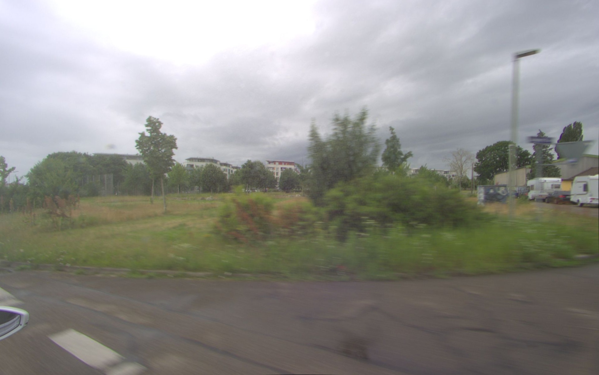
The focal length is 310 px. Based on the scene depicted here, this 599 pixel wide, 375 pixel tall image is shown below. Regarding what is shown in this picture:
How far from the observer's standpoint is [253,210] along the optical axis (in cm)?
756

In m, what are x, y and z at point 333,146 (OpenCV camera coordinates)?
(1.01, -1.37, 9.34)

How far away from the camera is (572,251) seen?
6.93 meters

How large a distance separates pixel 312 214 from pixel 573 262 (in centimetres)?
592

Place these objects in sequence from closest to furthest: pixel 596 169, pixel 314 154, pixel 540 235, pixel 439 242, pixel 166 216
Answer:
pixel 439 242, pixel 540 235, pixel 314 154, pixel 166 216, pixel 596 169

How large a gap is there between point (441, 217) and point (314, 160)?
4605 mm

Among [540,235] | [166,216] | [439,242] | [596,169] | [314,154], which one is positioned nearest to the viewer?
[439,242]

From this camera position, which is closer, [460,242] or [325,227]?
[460,242]

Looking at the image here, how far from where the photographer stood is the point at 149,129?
1897cm

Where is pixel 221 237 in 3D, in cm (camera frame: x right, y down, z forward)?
(-198, 107, 774)

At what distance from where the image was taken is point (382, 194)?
817cm

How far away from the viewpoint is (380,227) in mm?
7505

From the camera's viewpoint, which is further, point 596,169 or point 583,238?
point 596,169

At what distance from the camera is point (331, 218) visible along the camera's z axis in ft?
27.7

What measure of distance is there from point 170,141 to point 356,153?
1394 cm

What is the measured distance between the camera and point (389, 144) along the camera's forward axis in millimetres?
27620

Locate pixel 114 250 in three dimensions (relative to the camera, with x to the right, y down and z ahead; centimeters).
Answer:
(-425, 126, 700)

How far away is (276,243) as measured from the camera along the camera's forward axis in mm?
6832

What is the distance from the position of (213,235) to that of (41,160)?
83.4m

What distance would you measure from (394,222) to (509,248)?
2433mm

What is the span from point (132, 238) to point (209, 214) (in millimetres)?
8473

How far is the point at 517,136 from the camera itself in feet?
28.8

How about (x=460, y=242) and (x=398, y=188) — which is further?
(x=398, y=188)
